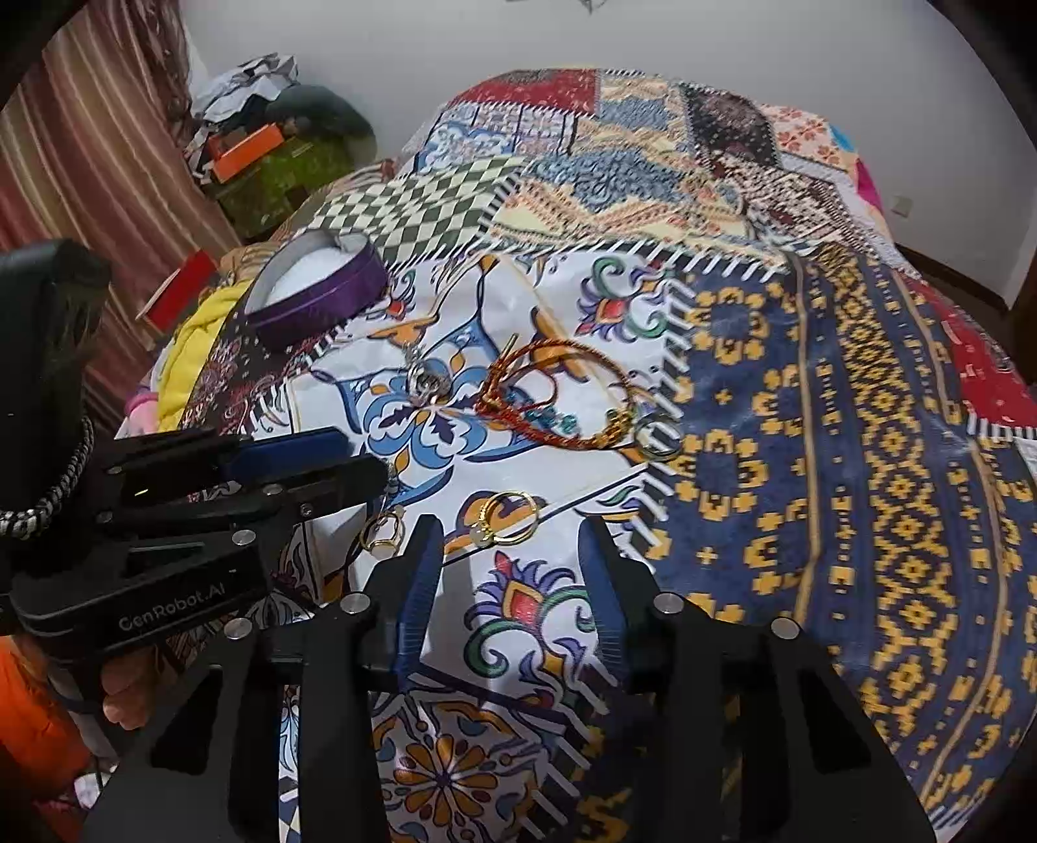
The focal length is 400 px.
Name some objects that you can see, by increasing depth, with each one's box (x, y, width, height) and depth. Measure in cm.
gold ring: [469, 490, 70, 58], 13.9 cm
silver ring: [633, 411, 49, 49], 15.1 cm
red braided bracelet: [475, 337, 160, 113], 17.5 cm
silver ring: [406, 361, 46, 44], 18.8 cm
purple round box: [244, 230, 144, 120], 22.3 cm
yellow cloth: [157, 278, 95, 153], 38.4 cm
orange box: [213, 124, 72, 59], 93.7 cm

